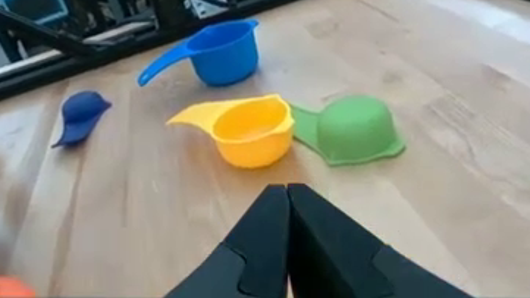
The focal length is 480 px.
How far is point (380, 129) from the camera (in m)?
0.335
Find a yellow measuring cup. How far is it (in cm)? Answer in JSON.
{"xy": [245, 124], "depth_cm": 39.5}
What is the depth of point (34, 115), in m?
0.606
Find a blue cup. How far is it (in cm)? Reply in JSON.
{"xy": [220, 50], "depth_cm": 50.0}
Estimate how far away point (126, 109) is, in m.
0.541
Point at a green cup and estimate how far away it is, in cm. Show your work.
Pixel: (350, 132)
Edges: (342, 99), (353, 164)
Span in pixels = √((353 − 342)² + (164 − 99)²) = 66 px
True span ≈ 5.0 cm
Depth = focal length × true span / span in pixels = 480 × 5.0 / 66 = 36.4 cm
